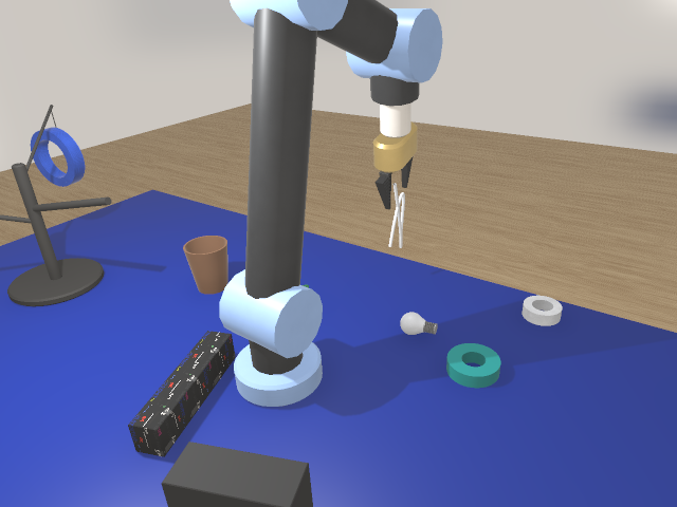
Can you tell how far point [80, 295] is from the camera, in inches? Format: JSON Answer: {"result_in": 37.4}
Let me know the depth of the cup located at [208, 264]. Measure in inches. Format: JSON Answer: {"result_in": 35.3}
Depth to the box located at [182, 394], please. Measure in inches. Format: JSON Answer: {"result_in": 25.4}
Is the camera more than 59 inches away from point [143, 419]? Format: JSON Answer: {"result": false}
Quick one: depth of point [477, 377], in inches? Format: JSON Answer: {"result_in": 26.7}
